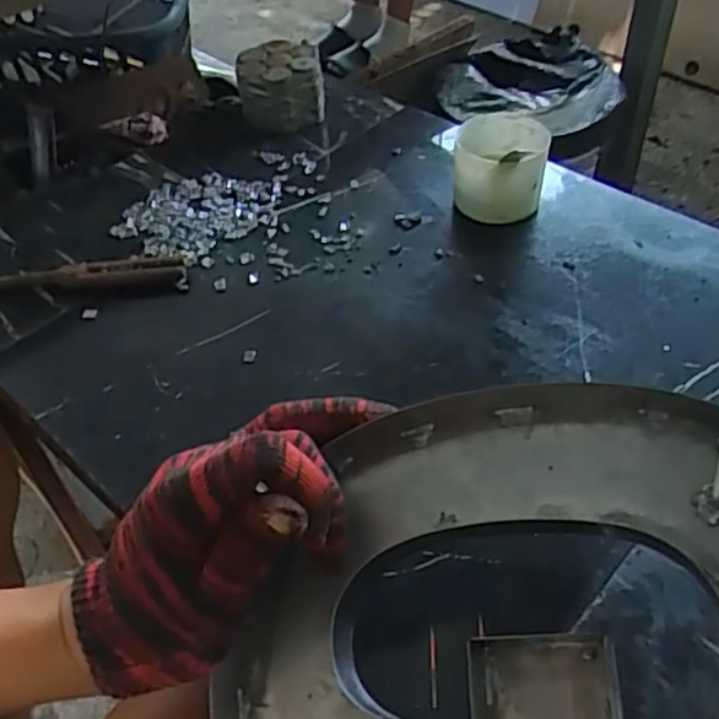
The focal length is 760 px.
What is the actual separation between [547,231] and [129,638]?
1.260 ft

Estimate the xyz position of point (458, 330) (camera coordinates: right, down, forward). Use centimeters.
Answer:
(6.2, -1.8, 47.8)

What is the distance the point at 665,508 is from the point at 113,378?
0.32 metres

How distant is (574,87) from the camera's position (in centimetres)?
129.3

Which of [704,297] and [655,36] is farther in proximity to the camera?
[655,36]

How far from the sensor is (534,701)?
0.30 m

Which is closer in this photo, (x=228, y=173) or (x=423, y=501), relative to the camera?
(x=423, y=501)

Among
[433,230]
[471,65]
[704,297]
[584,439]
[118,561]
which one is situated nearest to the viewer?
[118,561]

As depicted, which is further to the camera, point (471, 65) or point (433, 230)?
point (471, 65)

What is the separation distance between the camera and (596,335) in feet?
1.54

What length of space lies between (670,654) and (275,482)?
0.19 m

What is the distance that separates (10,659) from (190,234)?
324mm

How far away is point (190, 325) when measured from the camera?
1.614 ft

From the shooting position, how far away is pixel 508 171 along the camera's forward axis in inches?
20.27

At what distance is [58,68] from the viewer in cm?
168.3

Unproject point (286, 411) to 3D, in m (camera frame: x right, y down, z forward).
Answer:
(-0.034, 0.024, 0.352)

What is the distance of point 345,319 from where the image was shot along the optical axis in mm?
490

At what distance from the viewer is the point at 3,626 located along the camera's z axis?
31.6cm

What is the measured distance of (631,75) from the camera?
135.5cm

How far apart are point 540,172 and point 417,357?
0.17m

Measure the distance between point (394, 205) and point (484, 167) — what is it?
7.6cm

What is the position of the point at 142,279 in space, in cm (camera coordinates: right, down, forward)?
(-14.8, -5.5, 51.8)

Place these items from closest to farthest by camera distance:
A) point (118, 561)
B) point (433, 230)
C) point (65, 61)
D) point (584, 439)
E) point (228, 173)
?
1. point (118, 561)
2. point (584, 439)
3. point (433, 230)
4. point (228, 173)
5. point (65, 61)
